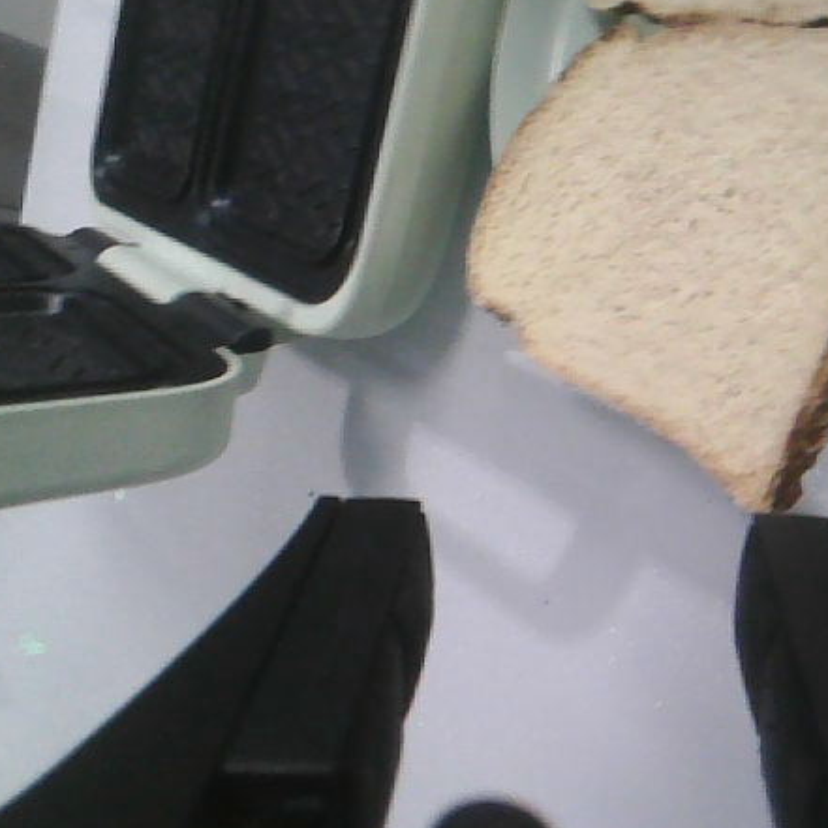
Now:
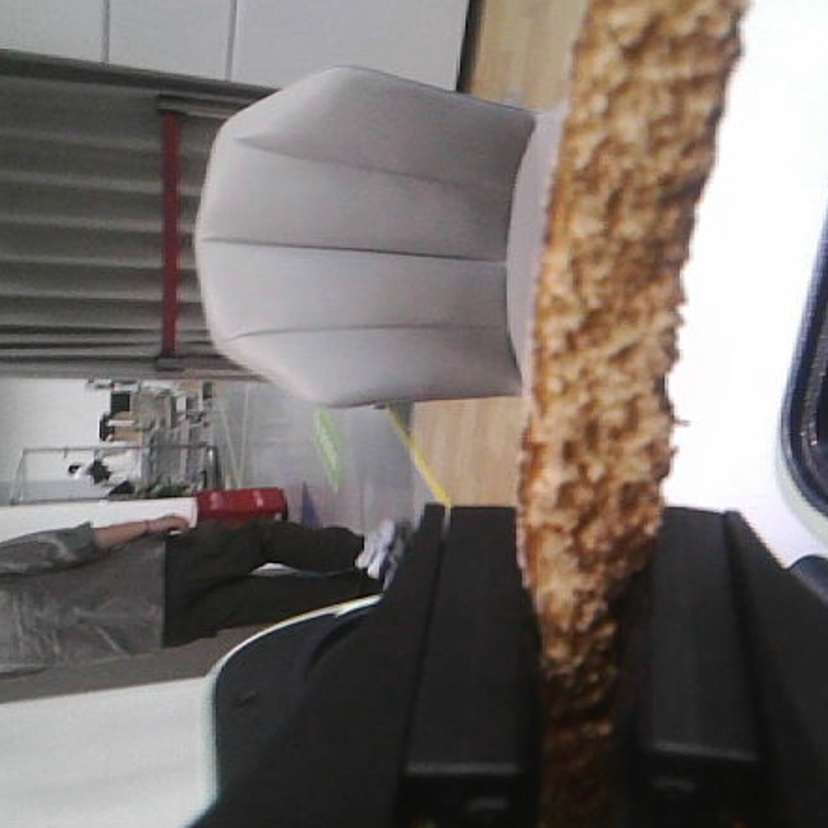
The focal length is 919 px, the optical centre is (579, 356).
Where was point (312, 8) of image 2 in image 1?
out of view
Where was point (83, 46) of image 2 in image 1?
out of view
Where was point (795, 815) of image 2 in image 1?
on the gripper
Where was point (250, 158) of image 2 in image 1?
out of view
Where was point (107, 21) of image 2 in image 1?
out of view
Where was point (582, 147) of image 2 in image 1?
out of view
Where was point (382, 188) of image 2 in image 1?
out of view
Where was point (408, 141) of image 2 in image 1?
out of view
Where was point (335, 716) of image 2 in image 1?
on the gripper
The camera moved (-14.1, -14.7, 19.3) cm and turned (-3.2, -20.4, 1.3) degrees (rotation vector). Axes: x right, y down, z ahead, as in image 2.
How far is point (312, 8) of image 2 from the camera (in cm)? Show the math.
In image 1: out of view, so can't triangulate
Depth: about 272.5 cm
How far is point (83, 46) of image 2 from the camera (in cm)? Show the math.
In image 1: out of view, so can't triangulate
Depth: about 254.5 cm
